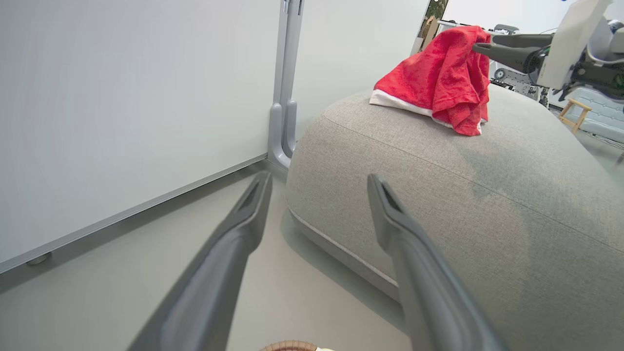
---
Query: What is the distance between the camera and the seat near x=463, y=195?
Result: 31.6 cm.
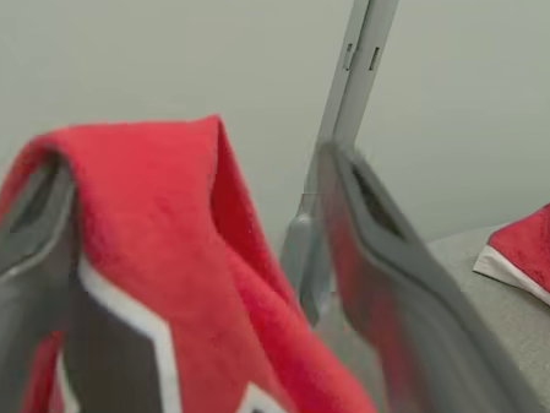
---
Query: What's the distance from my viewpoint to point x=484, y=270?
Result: 62.4 cm.
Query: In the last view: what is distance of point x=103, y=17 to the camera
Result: 57.6 cm.
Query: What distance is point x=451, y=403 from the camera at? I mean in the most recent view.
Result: 7.7 cm.
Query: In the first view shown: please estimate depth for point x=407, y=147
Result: 36.0 cm.
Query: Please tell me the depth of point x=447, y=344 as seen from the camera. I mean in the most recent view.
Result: 8.2 cm.
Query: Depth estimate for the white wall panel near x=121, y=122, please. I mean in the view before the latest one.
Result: 40.1 cm.
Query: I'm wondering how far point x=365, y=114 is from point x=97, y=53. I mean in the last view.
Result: 43.6 cm.
